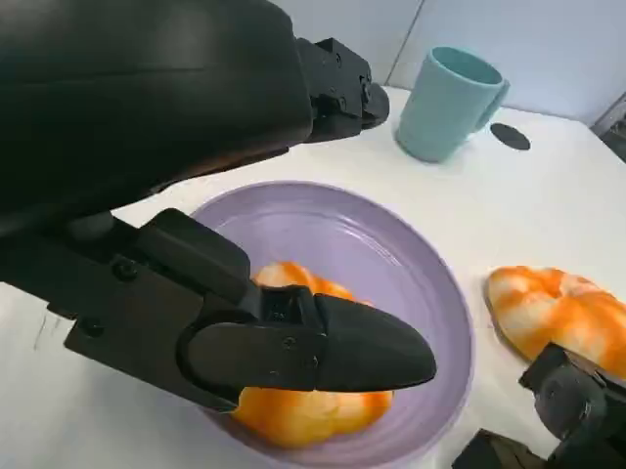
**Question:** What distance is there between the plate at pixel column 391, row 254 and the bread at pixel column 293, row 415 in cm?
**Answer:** about 15.5 centimetres

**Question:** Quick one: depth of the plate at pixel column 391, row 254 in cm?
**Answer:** about 30.2 centimetres

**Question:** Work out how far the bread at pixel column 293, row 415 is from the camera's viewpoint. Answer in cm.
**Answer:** about 18.2 centimetres

